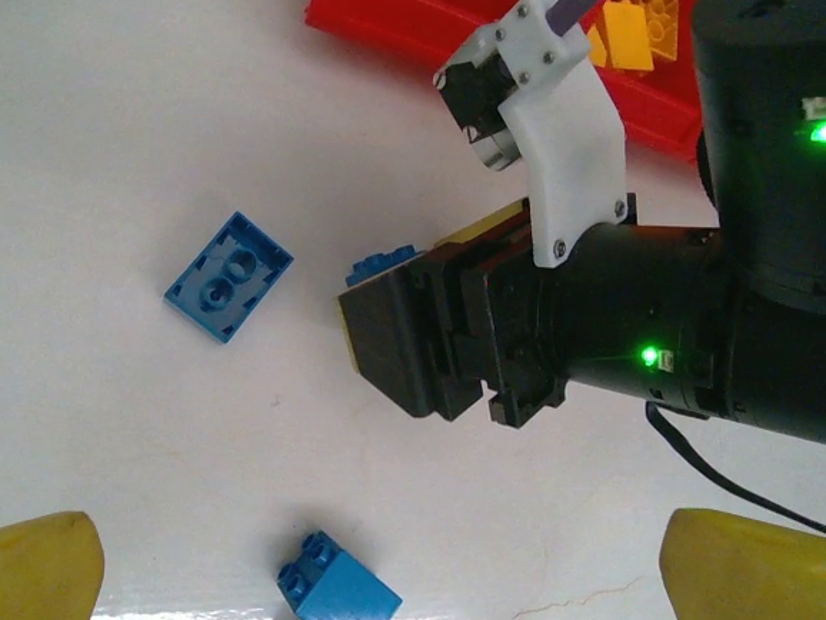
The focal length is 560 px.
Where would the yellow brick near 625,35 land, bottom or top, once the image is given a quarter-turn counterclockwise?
Top
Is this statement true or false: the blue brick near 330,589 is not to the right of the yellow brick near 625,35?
True
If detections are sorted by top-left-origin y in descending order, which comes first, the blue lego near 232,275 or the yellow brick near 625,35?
The blue lego
